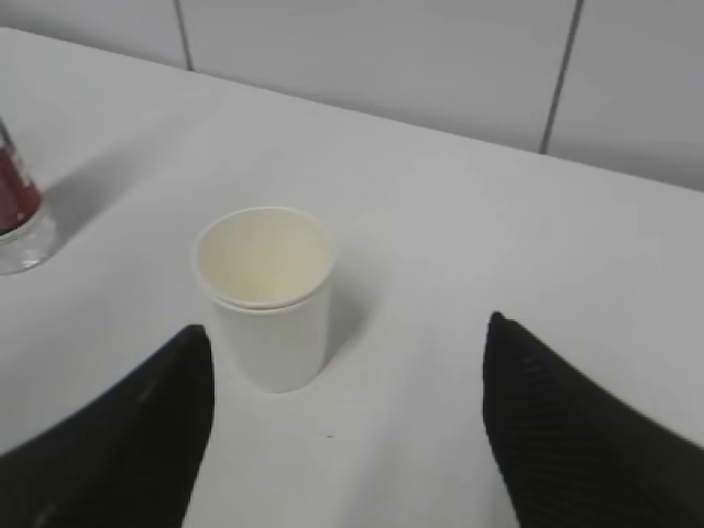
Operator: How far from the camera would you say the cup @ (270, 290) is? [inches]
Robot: ~12.6 inches
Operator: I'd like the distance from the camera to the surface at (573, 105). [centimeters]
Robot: ~48.8 centimeters
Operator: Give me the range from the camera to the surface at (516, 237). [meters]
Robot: ~0.427 meters
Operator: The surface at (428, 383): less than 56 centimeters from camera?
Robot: yes
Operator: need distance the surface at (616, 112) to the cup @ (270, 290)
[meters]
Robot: ~0.352 meters
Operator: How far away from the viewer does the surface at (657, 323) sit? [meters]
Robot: ~0.361 meters
